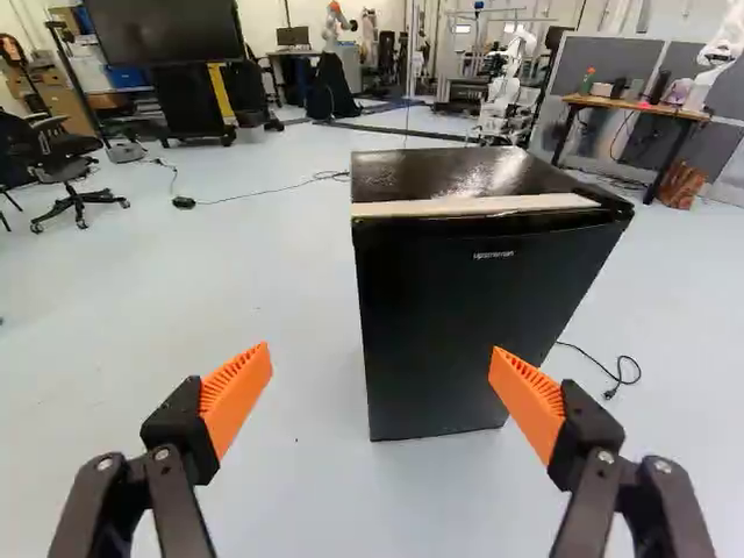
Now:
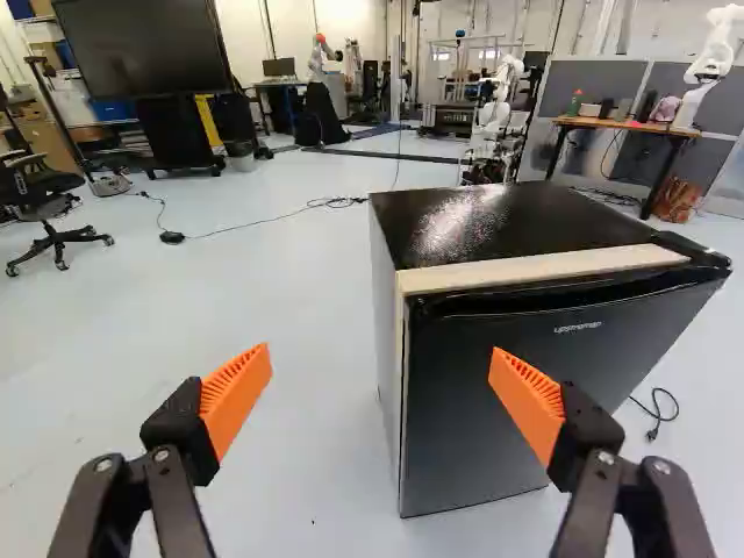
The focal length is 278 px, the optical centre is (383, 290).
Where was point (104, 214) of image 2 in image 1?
[120, 178]
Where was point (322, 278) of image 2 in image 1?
[322, 245]
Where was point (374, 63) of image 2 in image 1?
[391, 34]
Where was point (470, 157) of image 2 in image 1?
[478, 135]
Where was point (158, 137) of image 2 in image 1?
[171, 106]
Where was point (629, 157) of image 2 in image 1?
[639, 140]
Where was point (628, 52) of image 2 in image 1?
[648, 31]
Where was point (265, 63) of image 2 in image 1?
[279, 31]
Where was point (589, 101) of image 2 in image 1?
[602, 80]
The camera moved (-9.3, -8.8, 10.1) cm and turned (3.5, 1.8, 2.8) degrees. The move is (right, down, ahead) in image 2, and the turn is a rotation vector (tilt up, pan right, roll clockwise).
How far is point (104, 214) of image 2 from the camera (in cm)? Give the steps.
In image 1: (120, 178)
Lens distortion: small
With the camera's turn undone = (120, 178) rotated by (-3.5, -1.8, -2.8) degrees = (104, 207)
Shift in y = 207 - 214 = -7 px, too small to triangulate
Depth by eye ≈ 270.0 cm
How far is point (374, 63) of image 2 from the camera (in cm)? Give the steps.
In image 1: (391, 34)
Lens distortion: small
With the camera's turn undone = (391, 34) rotated by (-3.5, -1.8, -2.8) degrees = (371, 64)
Shift in x = 371 - 374 = -3 px, too small to triangulate
Depth by eye ≈ 632.3 cm
